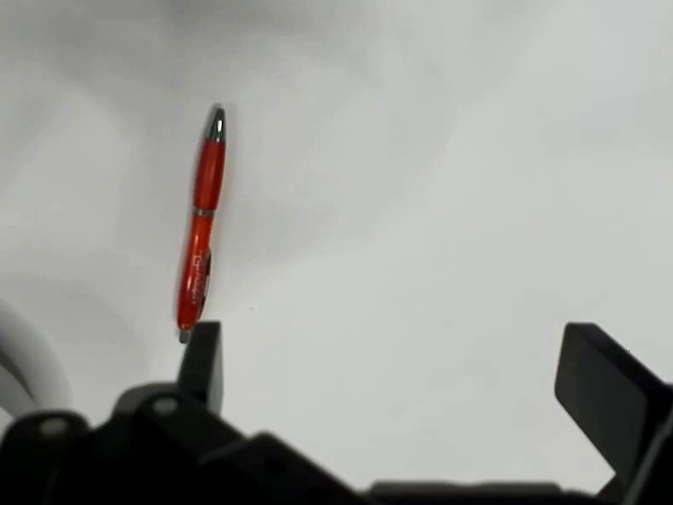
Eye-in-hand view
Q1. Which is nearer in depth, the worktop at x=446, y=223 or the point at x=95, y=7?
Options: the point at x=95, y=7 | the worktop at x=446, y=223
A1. the point at x=95, y=7

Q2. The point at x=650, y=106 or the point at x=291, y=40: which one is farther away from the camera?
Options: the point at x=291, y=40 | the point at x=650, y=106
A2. the point at x=650, y=106

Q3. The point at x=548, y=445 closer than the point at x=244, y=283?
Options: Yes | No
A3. No

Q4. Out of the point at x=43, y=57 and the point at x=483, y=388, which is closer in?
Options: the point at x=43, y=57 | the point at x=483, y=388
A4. the point at x=43, y=57

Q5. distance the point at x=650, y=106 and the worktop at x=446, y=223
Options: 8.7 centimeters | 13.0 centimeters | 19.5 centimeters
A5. 13.0 centimeters

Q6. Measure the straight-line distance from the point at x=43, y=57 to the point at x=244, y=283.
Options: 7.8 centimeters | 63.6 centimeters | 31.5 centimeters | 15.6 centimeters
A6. 15.6 centimeters

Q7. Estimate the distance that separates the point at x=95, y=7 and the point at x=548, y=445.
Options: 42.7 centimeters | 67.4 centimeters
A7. 42.7 centimeters

